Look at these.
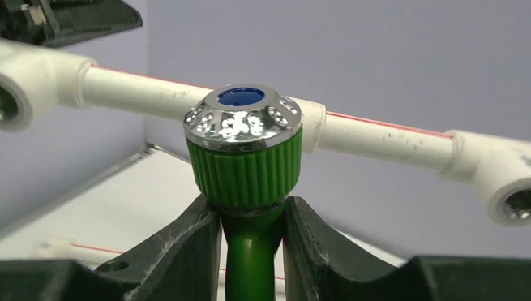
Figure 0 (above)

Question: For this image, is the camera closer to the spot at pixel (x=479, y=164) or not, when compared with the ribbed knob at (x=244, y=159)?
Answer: No

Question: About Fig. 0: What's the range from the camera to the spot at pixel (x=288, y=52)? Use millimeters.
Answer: 636 mm

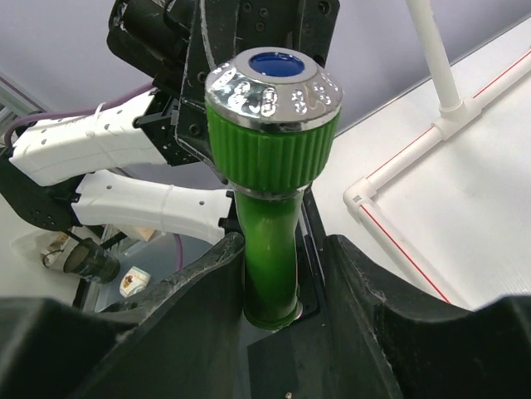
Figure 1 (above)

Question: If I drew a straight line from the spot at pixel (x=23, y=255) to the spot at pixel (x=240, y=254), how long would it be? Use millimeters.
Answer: 2996 mm

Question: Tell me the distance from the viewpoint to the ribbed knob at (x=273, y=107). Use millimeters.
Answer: 89 mm

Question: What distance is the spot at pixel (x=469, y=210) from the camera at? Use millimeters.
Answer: 435 mm

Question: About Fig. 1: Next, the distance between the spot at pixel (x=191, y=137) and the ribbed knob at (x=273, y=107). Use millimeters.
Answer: 146 mm

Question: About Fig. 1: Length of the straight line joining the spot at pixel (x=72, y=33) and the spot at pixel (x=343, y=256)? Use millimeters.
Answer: 634 mm

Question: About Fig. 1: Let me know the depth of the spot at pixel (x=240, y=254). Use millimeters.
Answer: 121 mm

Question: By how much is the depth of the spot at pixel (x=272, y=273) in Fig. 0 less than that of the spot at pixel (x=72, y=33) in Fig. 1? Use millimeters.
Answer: 458 mm

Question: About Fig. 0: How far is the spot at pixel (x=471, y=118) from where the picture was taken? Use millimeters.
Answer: 549 mm

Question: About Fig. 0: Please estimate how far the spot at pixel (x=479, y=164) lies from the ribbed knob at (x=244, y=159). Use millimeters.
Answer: 178 mm

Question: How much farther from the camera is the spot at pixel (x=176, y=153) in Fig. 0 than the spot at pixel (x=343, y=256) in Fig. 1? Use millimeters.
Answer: 740 mm

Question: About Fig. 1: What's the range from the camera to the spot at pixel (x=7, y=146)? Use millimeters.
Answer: 428 mm

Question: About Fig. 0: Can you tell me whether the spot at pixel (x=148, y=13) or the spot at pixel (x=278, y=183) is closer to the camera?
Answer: The spot at pixel (x=278, y=183)

